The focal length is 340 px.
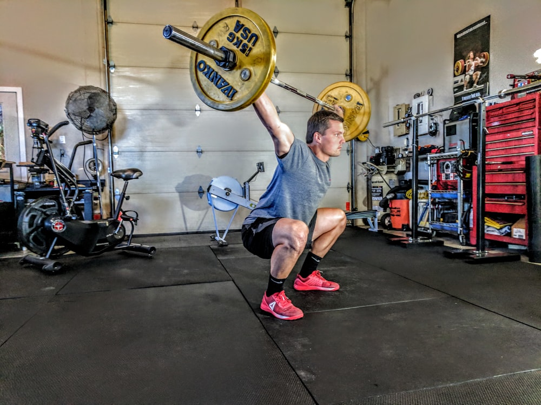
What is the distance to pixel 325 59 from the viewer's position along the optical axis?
215 inches

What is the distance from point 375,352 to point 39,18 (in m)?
5.73

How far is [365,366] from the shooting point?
1.18 meters

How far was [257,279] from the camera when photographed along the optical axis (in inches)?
94.0

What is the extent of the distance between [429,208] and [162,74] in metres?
4.10

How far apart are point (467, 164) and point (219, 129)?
132 inches

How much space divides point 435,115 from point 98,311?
456 centimetres

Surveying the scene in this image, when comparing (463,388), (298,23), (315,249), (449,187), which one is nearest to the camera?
(463,388)

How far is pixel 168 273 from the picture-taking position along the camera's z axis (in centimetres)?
262

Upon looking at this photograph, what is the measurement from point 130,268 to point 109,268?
0.58ft

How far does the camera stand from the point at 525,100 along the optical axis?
9.96 feet

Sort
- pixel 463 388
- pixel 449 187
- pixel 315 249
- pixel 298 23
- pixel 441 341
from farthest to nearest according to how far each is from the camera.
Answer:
pixel 298 23 → pixel 449 187 → pixel 315 249 → pixel 441 341 → pixel 463 388

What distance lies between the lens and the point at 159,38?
4938mm

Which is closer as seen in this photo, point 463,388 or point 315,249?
point 463,388

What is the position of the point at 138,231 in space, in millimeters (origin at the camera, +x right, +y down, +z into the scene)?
(-1902, 418, 4938)

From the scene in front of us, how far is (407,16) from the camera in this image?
16.7 feet

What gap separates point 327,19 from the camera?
17.9ft

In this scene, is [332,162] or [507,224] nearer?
[507,224]

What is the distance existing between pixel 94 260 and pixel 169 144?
2322mm

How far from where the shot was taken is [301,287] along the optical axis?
209 cm

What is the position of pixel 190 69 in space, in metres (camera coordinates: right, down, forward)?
(-0.41, -0.68, 1.76)

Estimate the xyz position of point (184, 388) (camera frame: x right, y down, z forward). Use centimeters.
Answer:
(-27, 58, 107)

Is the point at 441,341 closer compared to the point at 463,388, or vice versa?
the point at 463,388
